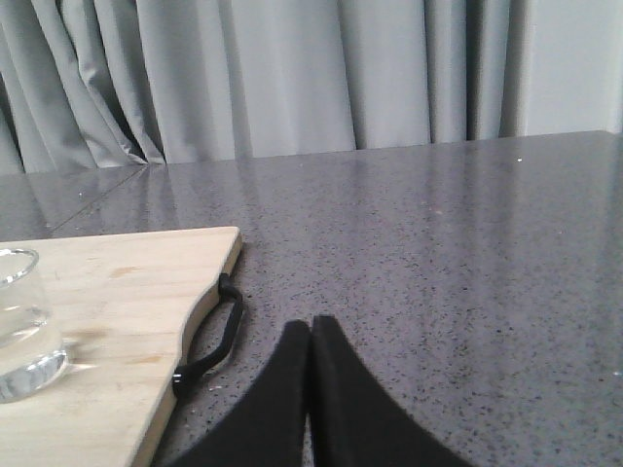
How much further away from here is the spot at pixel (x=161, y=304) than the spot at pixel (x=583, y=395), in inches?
The distance from the camera to the spot at pixel (x=161, y=304) exceeds that to the spot at pixel (x=583, y=395) by 3.2 in.

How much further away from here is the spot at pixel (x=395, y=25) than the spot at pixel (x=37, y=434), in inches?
The distance from the camera to the spot at pixel (x=395, y=25) exceeds that to the spot at pixel (x=37, y=434) by 17.1 in.

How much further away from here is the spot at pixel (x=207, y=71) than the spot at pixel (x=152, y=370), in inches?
The distance from the camera to the spot at pixel (x=207, y=71) exceeds that to the spot at pixel (x=152, y=370) by 18.1 in.

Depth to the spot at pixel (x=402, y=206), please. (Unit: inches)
By my estimate, the spot at pixel (x=402, y=206) is 18.7 in from the camera.

